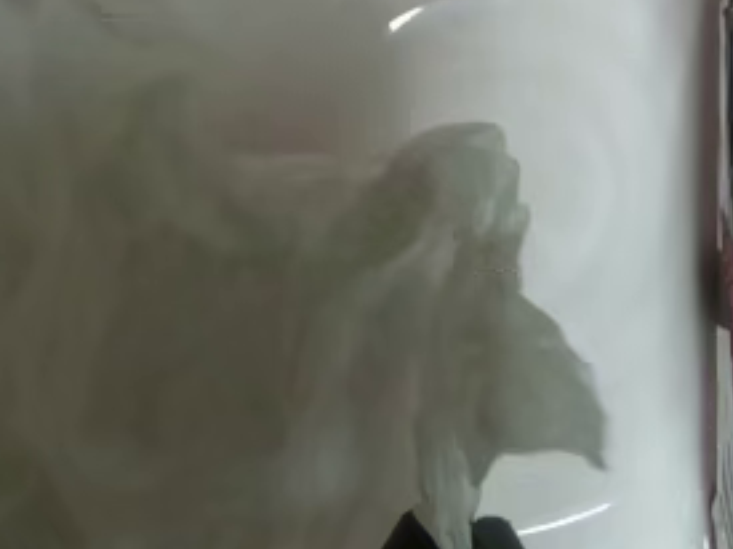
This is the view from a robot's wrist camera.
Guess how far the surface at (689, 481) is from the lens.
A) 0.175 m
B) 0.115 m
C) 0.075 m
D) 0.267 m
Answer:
B
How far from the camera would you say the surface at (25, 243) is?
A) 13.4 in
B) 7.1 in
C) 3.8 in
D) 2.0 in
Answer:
C
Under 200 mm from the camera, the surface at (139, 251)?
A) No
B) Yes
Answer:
B
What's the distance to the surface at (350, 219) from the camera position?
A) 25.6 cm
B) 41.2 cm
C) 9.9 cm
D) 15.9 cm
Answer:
C
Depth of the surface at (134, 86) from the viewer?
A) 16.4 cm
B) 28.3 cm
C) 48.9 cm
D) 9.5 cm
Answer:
D
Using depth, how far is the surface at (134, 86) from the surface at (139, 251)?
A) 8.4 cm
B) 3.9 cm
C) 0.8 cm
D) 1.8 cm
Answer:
D
